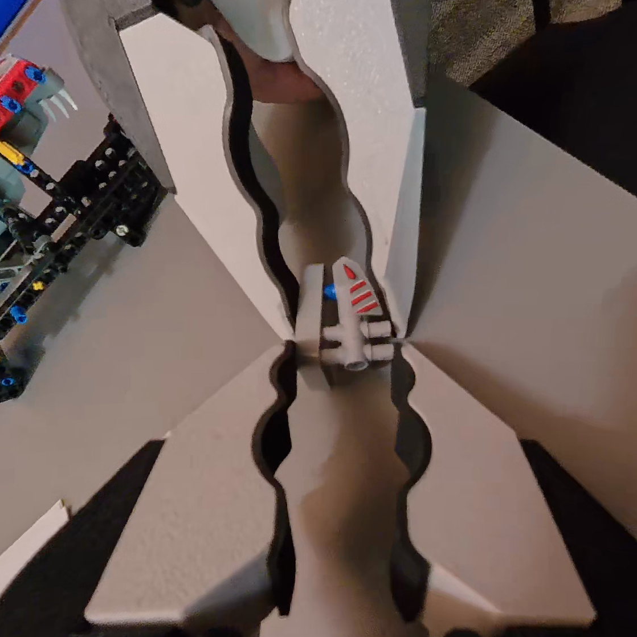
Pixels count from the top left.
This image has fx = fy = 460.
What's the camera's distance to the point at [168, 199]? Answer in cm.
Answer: 25.7 cm, roughly.
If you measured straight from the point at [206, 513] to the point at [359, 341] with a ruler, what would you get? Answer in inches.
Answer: They're about 3.1 in apart.
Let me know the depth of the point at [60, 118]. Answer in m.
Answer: The point at [60, 118] sits about 0.360 m away.
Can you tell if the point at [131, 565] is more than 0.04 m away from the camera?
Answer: Yes.
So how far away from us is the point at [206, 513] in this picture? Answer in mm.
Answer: The depth is 75 mm.
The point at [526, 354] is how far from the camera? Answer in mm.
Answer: About 132 mm from the camera.
